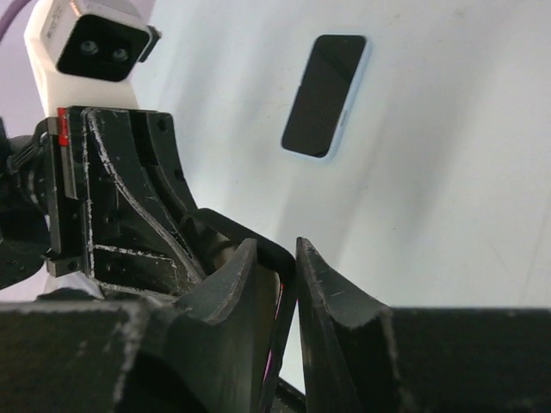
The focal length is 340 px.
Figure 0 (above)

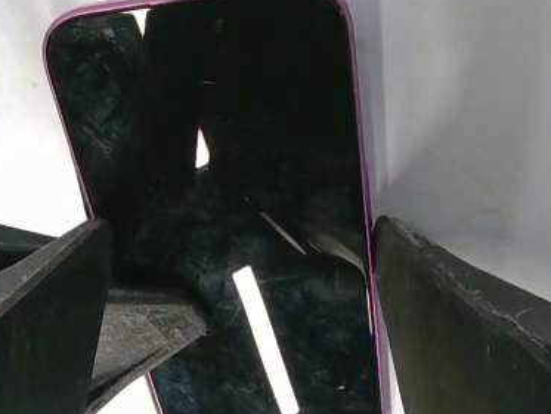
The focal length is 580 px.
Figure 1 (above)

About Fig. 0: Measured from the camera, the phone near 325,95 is 15.3 inches away.
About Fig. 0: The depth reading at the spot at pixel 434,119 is 13.0 inches.
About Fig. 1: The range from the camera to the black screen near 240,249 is 6.1 inches.
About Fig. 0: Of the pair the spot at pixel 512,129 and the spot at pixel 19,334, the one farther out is the spot at pixel 512,129.
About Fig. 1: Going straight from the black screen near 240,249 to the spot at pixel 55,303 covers 2.3 inches.
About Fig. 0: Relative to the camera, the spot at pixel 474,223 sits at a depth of 11.8 inches.
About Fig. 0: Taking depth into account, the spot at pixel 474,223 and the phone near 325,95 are 8.2 inches apart.
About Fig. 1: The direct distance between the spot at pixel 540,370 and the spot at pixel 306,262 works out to 3.4 inches.
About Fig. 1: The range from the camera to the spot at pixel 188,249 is 6.1 inches.
